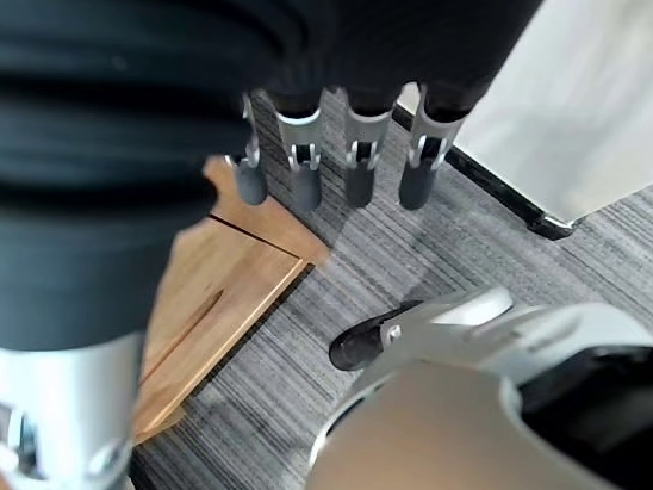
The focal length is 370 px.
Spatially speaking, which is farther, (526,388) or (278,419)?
(278,419)

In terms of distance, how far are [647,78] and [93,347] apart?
41.4cm

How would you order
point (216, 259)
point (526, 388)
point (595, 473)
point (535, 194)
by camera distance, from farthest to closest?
point (535, 194) > point (216, 259) > point (526, 388) > point (595, 473)

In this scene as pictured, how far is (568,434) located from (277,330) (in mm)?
566

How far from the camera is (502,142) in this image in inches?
20.60

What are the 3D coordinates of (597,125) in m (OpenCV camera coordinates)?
(0.269, -0.118, 0.388)

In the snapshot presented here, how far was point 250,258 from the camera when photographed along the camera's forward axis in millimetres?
404

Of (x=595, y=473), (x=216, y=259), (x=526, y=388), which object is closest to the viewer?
(x=595, y=473)

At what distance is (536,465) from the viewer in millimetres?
85

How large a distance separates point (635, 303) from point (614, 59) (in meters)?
0.46

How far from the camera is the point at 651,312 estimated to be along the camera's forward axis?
0.61 metres

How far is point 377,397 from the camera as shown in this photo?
13.7 centimetres

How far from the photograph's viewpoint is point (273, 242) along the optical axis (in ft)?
1.39

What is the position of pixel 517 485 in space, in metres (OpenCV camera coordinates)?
(0.043, 0.054, 0.083)

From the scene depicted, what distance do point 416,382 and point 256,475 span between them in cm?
58.5

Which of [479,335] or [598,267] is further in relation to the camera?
[598,267]

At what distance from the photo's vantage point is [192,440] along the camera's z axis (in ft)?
2.01

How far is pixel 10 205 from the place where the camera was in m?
0.05

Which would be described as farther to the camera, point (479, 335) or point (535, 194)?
point (535, 194)

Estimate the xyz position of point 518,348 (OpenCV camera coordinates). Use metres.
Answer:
(0.069, 0.037, 0.134)

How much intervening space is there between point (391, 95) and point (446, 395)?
98mm

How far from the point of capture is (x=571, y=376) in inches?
4.65

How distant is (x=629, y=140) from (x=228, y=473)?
0.69m
